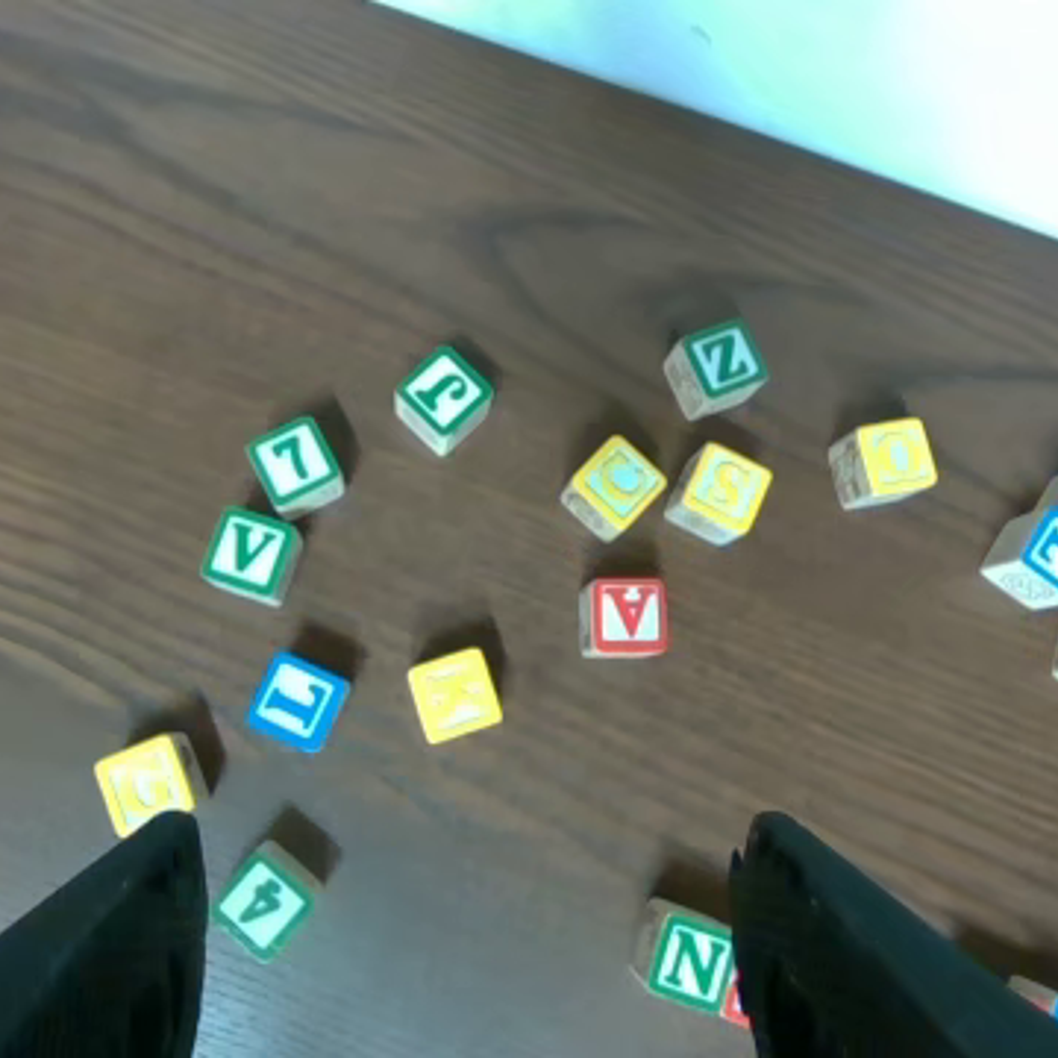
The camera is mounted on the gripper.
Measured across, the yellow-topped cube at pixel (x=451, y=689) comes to 1.2 inches.
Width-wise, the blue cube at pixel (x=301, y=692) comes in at 1.2 inches.
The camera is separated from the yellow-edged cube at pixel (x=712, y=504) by 15.4 inches.
